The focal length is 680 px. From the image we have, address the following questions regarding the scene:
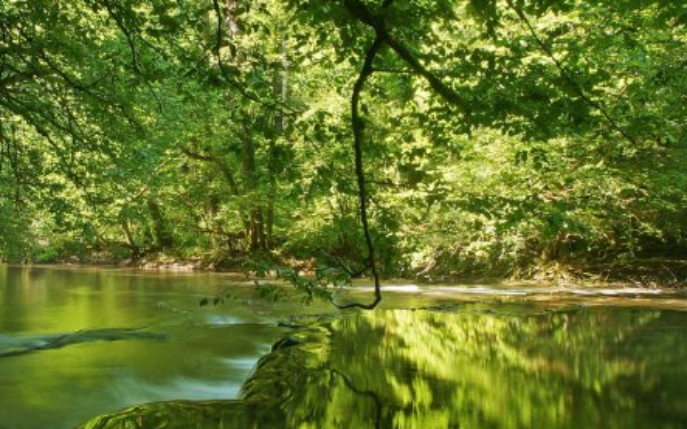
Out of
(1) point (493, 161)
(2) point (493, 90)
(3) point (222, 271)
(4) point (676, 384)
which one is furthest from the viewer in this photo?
(3) point (222, 271)

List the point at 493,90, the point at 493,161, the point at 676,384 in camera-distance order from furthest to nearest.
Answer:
the point at 493,161
the point at 676,384
the point at 493,90

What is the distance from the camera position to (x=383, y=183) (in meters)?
5.40

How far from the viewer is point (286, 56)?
8.67m

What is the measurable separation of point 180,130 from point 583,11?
6.04 meters

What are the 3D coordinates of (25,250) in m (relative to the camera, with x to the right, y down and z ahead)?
(-4.75, 0.51, 9.59)

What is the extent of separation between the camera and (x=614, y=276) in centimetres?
2012

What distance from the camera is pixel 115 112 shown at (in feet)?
22.7

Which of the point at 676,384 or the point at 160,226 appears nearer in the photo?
the point at 676,384

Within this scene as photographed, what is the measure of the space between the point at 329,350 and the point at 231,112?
13.0ft

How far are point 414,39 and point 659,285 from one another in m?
15.7

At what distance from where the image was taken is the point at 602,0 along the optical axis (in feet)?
20.4

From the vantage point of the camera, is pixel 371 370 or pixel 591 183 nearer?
pixel 371 370

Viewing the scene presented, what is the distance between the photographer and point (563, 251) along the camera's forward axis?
2075 cm

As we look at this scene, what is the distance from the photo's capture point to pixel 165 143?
33.2 ft

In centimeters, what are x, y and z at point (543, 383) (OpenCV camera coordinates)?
(182, 160, 665)

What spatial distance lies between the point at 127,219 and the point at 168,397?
17515 millimetres

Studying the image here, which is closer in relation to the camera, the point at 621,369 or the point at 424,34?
the point at 424,34

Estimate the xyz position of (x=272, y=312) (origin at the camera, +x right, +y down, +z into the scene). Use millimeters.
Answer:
(-1458, 1940, 13345)

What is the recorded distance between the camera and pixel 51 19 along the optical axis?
590 centimetres

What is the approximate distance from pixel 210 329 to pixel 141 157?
2.91 meters

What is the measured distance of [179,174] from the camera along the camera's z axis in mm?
17006

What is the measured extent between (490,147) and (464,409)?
10.6m
